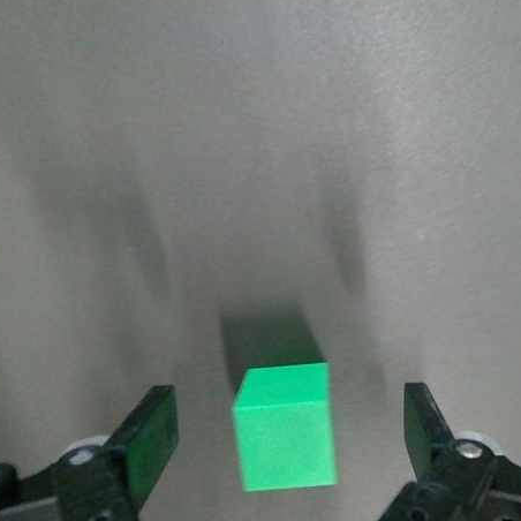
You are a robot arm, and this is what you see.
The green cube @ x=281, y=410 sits 0.7 centimetres from the gripper's fingertips.
